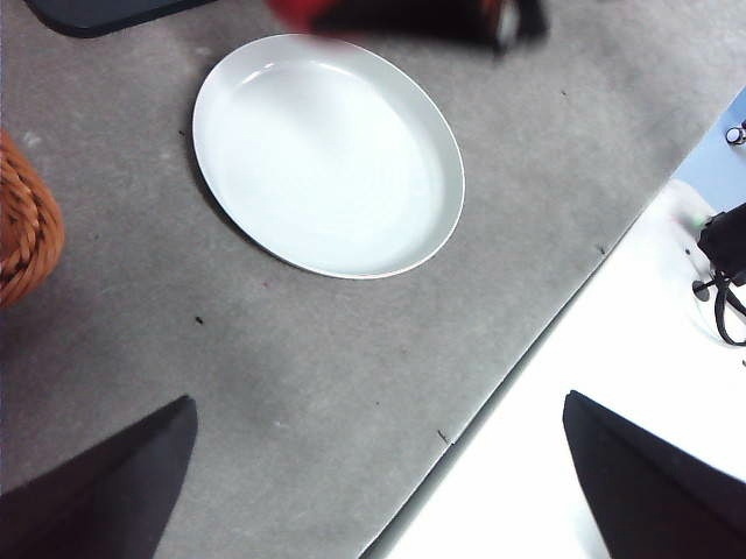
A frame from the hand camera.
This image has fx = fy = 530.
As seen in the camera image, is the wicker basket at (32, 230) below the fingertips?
no
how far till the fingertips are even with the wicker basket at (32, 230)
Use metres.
0.107 m
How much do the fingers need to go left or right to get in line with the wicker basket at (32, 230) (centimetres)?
left by 14.5 cm
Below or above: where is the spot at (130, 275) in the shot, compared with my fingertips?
above
